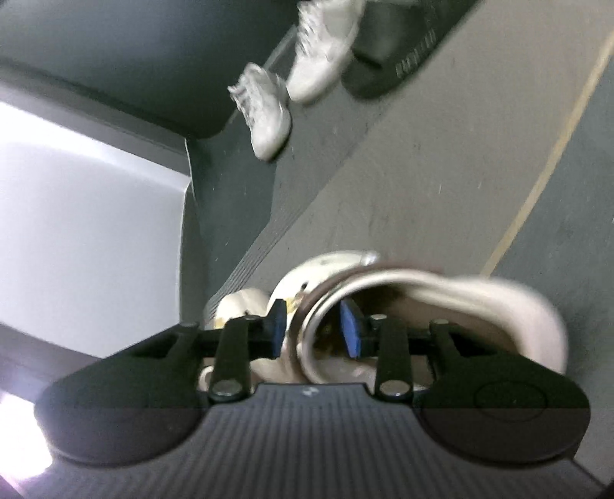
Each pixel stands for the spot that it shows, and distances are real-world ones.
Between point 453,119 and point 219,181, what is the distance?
2.259 feet

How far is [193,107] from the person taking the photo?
906 millimetres

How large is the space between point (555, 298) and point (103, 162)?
3.533 ft

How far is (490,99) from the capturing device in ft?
0.694

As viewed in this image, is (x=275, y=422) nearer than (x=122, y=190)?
Yes

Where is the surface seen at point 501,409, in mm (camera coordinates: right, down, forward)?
(39, 35, 41)

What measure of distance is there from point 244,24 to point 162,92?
14.89 inches

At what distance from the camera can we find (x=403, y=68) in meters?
0.297

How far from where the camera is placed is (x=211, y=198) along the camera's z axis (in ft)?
2.624

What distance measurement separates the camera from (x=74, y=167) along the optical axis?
24.42 inches

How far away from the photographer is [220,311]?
0.349m

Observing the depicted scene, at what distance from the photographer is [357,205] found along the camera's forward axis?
1.043 feet

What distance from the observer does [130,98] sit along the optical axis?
2.610 feet

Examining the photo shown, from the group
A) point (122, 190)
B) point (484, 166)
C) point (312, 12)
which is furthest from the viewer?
point (122, 190)

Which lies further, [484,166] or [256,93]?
[256,93]

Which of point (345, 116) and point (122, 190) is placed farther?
point (122, 190)

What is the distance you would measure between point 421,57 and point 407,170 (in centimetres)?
16.1

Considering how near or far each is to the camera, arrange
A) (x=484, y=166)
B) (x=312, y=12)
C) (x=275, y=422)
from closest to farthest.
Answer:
1. (x=275, y=422)
2. (x=484, y=166)
3. (x=312, y=12)

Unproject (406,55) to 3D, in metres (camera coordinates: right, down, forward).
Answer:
(0.116, -0.228, 0.286)

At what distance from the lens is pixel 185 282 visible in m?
0.620

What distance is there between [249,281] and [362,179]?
25.5cm

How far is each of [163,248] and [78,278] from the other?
0.837 feet

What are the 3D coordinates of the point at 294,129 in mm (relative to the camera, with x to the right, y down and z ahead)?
(-34, -205, 508)
